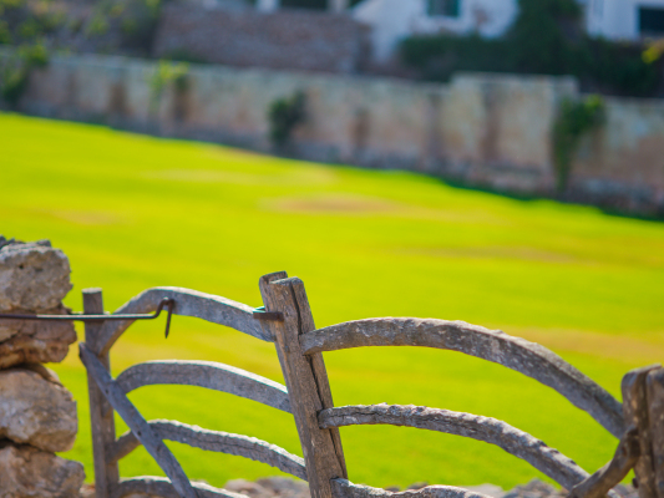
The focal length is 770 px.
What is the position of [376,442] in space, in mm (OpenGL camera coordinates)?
(302, -1308, -5236)

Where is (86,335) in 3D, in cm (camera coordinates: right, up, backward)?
(-117, -41, -365)

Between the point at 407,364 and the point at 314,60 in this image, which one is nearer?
the point at 407,364

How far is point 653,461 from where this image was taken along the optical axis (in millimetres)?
1928

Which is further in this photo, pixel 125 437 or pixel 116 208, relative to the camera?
pixel 116 208

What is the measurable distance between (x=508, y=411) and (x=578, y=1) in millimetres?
31358

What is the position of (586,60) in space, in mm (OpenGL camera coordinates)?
(10165, 7553, -31248)

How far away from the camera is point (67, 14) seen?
34.6m

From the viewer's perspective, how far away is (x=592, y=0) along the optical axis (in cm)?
3398

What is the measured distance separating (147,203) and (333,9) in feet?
88.3

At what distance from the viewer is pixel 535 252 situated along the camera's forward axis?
11.9 m

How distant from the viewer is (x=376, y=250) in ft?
37.1

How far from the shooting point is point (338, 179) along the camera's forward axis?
59.8ft

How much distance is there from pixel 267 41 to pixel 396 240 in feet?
78.8

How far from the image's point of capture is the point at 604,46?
31740 millimetres

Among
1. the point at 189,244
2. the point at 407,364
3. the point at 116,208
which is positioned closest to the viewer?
the point at 407,364

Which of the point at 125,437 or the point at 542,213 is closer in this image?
the point at 125,437

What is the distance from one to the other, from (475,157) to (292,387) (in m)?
18.3

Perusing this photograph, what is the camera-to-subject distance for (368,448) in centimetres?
513

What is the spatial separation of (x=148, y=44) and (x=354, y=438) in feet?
111

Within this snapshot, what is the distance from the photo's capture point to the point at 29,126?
21.2 meters

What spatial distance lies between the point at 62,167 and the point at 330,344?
48.2 feet

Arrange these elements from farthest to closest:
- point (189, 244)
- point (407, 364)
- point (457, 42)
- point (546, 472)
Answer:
point (457, 42) → point (189, 244) → point (407, 364) → point (546, 472)
